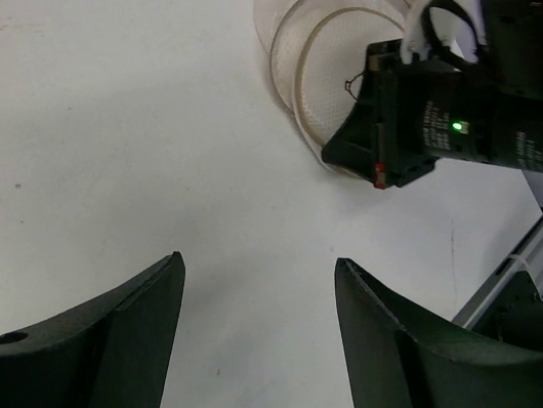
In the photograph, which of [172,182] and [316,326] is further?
[316,326]

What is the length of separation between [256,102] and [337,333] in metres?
0.216

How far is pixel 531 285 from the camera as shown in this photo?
508 millimetres

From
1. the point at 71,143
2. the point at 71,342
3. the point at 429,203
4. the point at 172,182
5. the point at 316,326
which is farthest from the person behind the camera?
the point at 429,203

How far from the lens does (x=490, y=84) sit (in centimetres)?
22.9

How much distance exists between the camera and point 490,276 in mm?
482

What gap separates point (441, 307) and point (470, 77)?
263 millimetres

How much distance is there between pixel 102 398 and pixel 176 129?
256 millimetres

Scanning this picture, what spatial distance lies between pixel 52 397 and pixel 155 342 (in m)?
0.053

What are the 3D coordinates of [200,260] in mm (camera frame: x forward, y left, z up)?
(295, 52, -42)

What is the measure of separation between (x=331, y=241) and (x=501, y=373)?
0.324m

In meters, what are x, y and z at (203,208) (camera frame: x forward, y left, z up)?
(0.308, 0.052, -0.004)

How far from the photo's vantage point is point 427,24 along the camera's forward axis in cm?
25.6

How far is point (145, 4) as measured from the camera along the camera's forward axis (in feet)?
1.097

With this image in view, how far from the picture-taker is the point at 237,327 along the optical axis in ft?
0.967

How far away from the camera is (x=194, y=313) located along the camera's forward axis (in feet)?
0.924

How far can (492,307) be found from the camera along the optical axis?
1.488 feet

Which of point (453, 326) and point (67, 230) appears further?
point (67, 230)

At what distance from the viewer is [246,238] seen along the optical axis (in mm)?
320

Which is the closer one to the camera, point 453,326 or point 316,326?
point 453,326

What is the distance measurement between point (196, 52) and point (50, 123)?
13.7 cm

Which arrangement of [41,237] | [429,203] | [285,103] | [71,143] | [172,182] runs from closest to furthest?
1. [41,237]
2. [71,143]
3. [172,182]
4. [285,103]
5. [429,203]

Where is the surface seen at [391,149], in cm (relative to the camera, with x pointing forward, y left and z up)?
(27.5, -8.2, 3.7)
